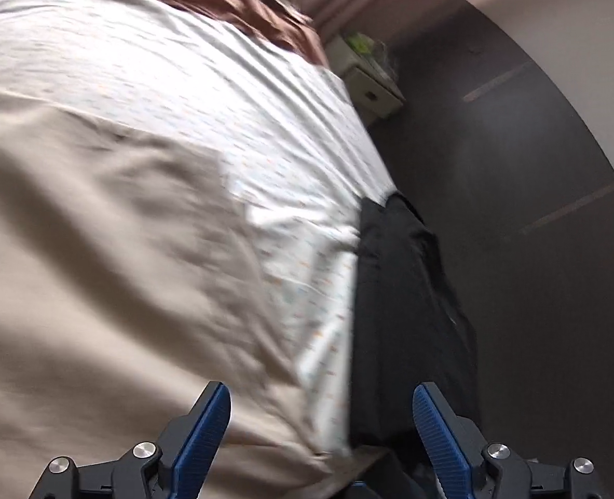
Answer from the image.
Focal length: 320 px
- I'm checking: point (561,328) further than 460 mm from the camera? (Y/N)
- Y.
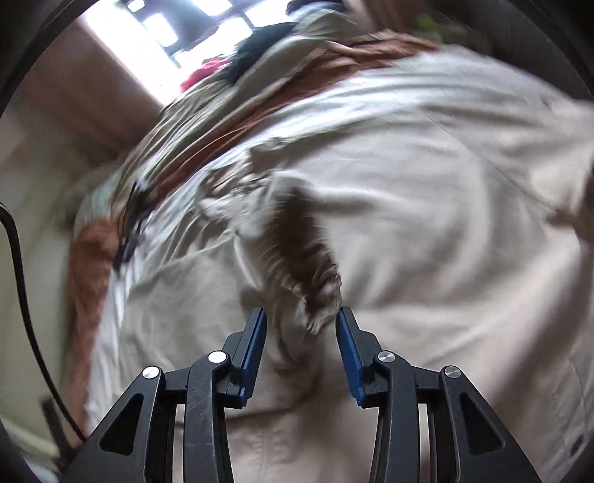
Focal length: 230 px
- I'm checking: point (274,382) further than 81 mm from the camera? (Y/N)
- Y.
